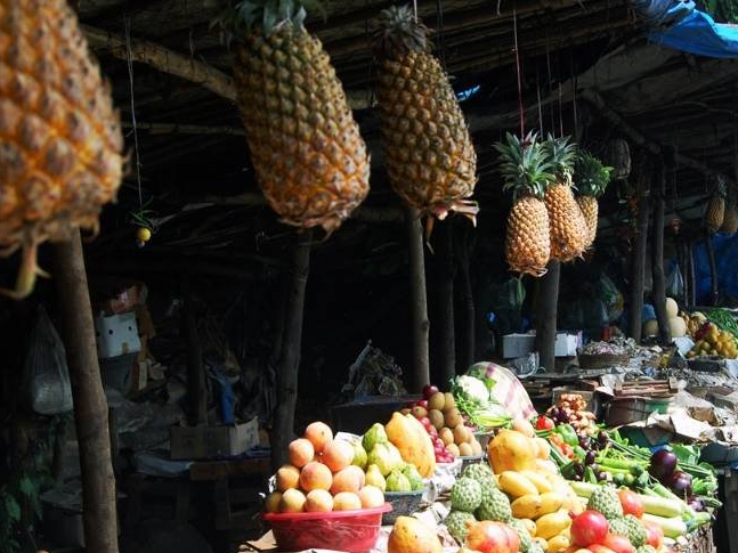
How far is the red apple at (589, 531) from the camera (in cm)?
478.1
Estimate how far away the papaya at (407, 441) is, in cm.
495.7
